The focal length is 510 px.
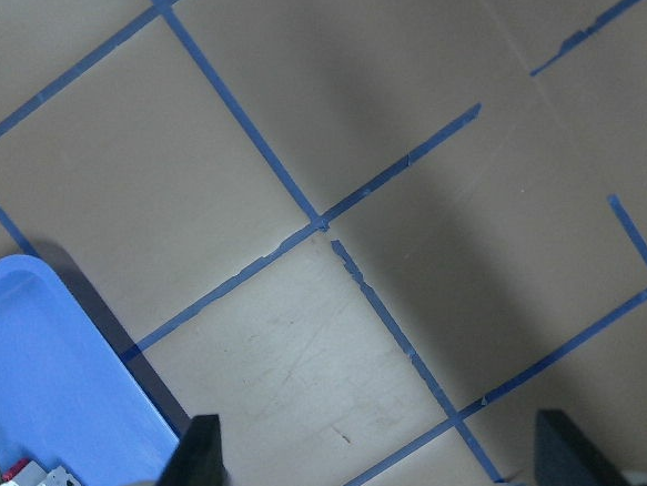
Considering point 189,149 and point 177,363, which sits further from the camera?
point 177,363

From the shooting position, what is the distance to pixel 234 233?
19.13 inches

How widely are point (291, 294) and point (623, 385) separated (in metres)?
0.340

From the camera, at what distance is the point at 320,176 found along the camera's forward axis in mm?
477

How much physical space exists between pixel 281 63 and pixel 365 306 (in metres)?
0.239

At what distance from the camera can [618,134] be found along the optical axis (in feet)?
1.529

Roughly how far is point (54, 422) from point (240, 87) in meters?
0.375

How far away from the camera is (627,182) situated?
1.550 ft

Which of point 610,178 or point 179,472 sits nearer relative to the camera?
point 179,472

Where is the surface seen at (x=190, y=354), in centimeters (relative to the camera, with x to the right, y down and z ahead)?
(-13.0, 10.9, 50.5)

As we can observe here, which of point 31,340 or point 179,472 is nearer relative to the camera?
point 179,472

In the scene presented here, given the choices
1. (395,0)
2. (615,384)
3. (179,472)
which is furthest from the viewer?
(615,384)

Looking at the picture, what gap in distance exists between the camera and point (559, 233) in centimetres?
48.1

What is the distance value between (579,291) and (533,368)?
8.8 centimetres

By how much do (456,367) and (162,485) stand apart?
16.87 inches

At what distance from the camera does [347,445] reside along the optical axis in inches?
20.32

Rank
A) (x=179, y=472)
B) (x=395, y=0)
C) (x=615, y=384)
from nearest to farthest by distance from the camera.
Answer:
(x=179, y=472), (x=395, y=0), (x=615, y=384)

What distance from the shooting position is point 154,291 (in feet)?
1.626

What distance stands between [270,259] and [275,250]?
0.010 metres

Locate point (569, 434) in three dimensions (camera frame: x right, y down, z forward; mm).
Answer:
(61, 48, 127)

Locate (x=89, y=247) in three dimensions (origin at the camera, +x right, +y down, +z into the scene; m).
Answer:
(-0.221, 0.005, 0.490)

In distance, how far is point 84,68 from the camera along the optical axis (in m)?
0.465

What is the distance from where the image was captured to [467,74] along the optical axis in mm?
461
